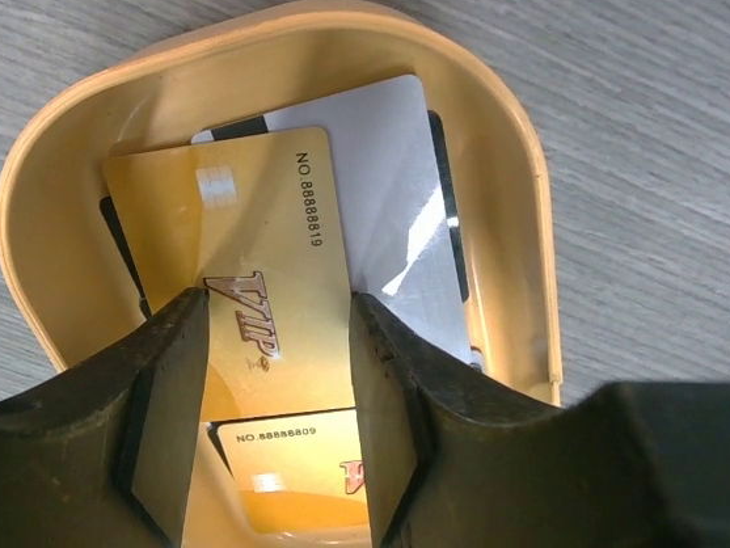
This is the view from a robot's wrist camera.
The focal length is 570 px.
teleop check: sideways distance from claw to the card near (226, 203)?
1.2 cm to the left

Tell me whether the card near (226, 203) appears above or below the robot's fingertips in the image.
above

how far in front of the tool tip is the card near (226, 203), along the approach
1.3 cm

